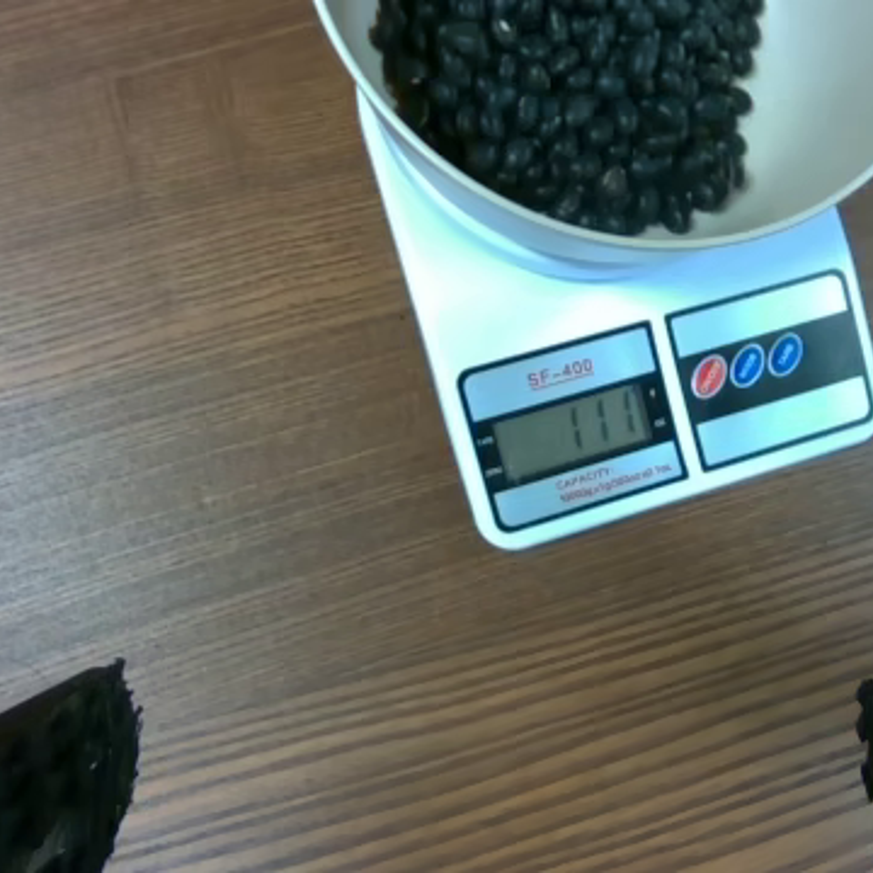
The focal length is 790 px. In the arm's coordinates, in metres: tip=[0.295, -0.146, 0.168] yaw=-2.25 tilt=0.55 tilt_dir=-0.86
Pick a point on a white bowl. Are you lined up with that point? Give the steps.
White bowl: at (852, 56)
Going straight down, the gripper lands at: (459, 578)
Gap right in the image: about 0.109 m
Gap up in the image: about 0.156 m
Image right, in the arm's axes = (cos(yaw), sin(yaw)) = (cos(-2.25), sin(-2.25)) = (-0.628, -0.778)
Image up, in the arm's axes = (-sin(yaw), cos(yaw)) = (0.778, -0.628)
Move = gap right * image right + gap up * image up = 0.109 * (-0.628, -0.778) + 0.156 * (0.778, -0.628) = (0.053, -0.183) m
Target = tip + move = (0.295, -0.146) + (0.053, -0.183) = (0.348, -0.329) m
Length of the move = sqrt(0.053^2 + (-0.183)^2) = 0.191 m
Lined up (within 0.02 m)? 0.191 >= 0.02, so no
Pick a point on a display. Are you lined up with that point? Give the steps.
Display: at (590, 425)
Going straight down, the gripper lands at: (459, 578)
Gap right in the image: about 0.042 m
Gap up in the image: about 0.052 m
Image right, in the arm's axes = (cos(yaw), sin(yaw)) = (cos(-2.25), sin(-2.25)) = (-0.628, -0.778)
Image up, in the arm's axes = (-sin(yaw), cos(yaw)) = (0.778, -0.628)
Move = gap right * image right + gap up * image up = 0.042 * (-0.628, -0.778) + 0.052 * (0.778, -0.628) = (0.014, -0.065) m
Target = tip + move = (0.295, -0.146) + (0.014, -0.065) = (0.309, -0.211) m
Length of the move = sqrt(0.014^2 + (-0.065)^2) = 0.066 m
Lined up (within 0.02 m)? 0.066 >= 0.02, so no
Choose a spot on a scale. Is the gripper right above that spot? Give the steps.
Scale: at (643, 384)
Going straight down, the gripper lands at: (459, 578)
Gap right in the image: about 0.060 m
Gap up in the image: about 0.065 m
Image right, in the arm's axes = (cos(yaw), sin(yaw)) = (cos(-2.25), sin(-2.25)) = (-0.628, -0.778)
Image up, in the arm's axes = (-sin(yaw), cos(yaw)) = (0.778, -0.628)
Move = gap right * image right + gap up * image up = 0.060 * (-0.628, -0.778) + 0.065 * (0.778, -0.628) = (0.013, -0.087) m
Target = tip + move = (0.295, -0.146) + (0.013, -0.087) = (0.308, -0.233) m
Length of the move = sqrt(0.013^2 + (-0.087)^2) = 0.088 m
Lined up (within 0.02 m)? 0.088 >= 0.02, so no
